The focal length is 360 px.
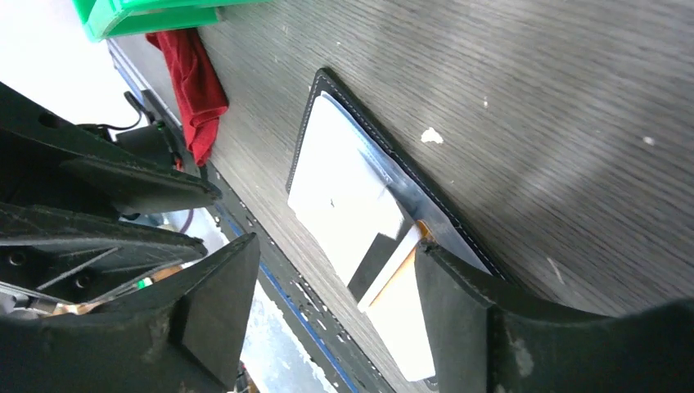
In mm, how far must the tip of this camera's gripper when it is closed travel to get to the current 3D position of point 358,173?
38

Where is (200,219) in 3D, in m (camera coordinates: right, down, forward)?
(-0.211, 0.027, 0.526)

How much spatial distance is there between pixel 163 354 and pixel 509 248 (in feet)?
0.379

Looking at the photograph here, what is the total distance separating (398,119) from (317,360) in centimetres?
28.2

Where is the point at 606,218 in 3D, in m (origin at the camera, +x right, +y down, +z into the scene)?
(0.076, 0.005, 0.101)

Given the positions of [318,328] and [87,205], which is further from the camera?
[318,328]

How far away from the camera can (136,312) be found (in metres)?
0.070

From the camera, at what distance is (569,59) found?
0.307ft

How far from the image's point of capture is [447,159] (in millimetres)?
138

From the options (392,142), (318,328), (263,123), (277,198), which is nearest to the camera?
(392,142)

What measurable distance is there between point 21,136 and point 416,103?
0.555 ft

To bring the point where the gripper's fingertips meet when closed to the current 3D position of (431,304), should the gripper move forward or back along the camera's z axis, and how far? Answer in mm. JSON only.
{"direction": "back", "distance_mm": 25}

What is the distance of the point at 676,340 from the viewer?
0.126ft

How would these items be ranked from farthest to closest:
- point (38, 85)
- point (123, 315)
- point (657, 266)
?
point (38, 85), point (657, 266), point (123, 315)

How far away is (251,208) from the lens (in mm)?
346

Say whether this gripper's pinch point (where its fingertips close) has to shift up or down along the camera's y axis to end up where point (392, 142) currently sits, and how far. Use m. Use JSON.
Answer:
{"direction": "up", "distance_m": 0.044}

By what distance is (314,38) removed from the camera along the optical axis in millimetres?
173

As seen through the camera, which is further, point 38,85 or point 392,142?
point 38,85

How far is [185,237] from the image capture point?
16.1cm

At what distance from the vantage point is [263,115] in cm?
25.0

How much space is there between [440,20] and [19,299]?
0.733ft

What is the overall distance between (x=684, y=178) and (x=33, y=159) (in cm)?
23.9

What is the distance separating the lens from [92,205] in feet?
0.615

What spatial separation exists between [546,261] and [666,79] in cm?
6.4

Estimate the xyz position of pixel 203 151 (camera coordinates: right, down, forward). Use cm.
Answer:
(-14.6, -5.2, 37.0)

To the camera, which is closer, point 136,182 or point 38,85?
point 136,182

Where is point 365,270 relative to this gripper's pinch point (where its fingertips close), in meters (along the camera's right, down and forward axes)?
(0.015, 0.020, 0.045)
